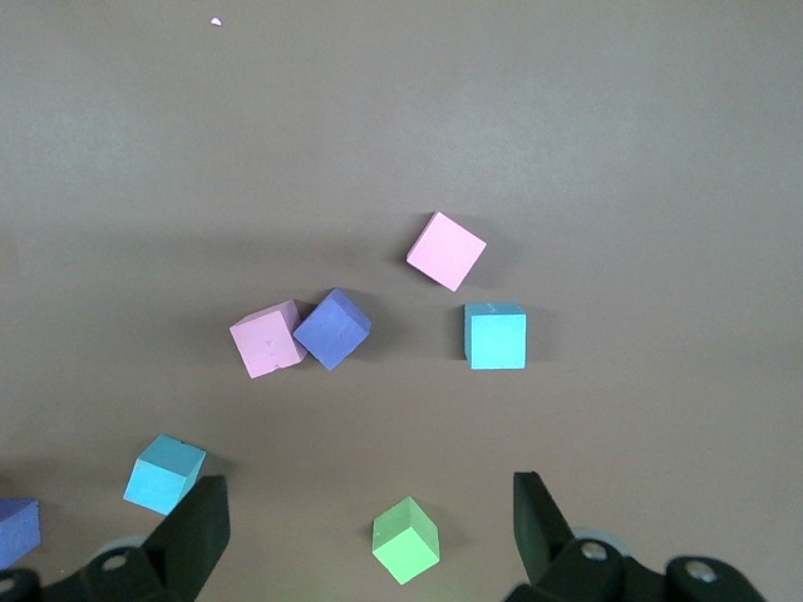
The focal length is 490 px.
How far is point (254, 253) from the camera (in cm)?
56.0
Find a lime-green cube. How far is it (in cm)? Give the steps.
Location: (404, 541)
Opposite edges: (385, 511), (426, 570)
Size in pixels = sqrt((426 - 385)^2 + (570 - 511)^2) = 72 px
Physical size: about 8.5 cm
Distance from the camera = focal length * physical size / size in pixels = 490 * 8.5 / 72 = 57.8 cm
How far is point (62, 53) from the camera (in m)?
0.52
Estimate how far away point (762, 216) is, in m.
0.54
